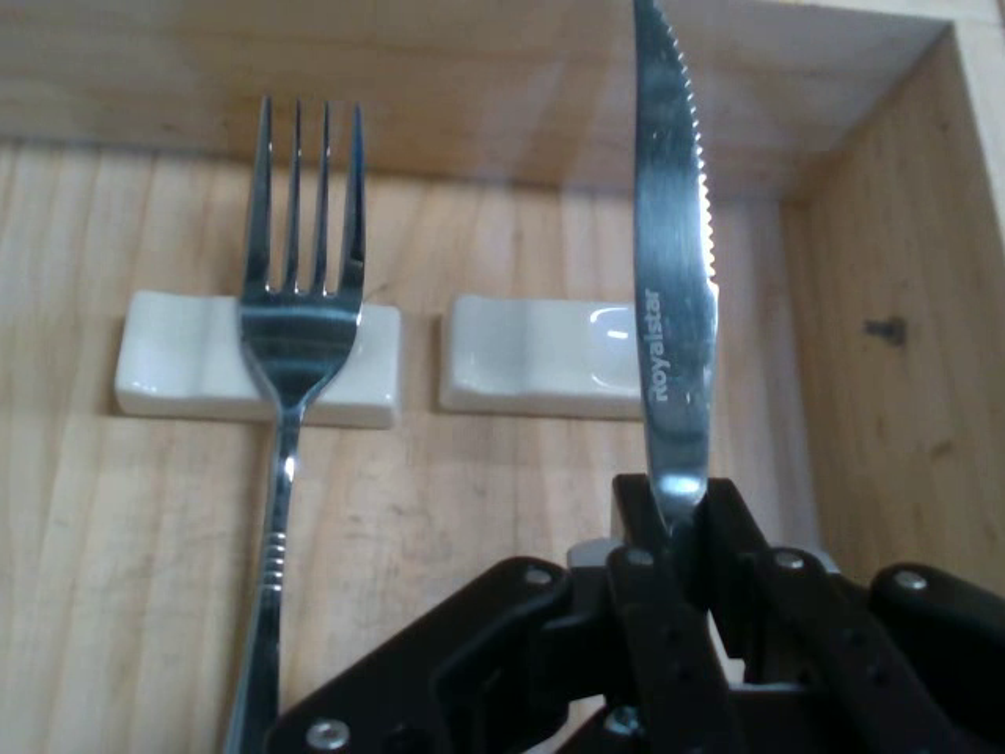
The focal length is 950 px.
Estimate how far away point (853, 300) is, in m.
0.286
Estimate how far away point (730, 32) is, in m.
0.257
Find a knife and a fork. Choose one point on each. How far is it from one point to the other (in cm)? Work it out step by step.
Knife: pixel (677, 300), depth ≈ 17.7 cm
Fork: pixel (300, 330), depth ≈ 25.7 cm
Offset across the image ≈ 8.7 cm
Depth offset = 25.7 − 17.7 = 8.0 cm
Distance = √(offset across the image² + depth offset²) = √(8.7² + 8.0²) = 11.8 cm
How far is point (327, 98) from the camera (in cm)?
27.8
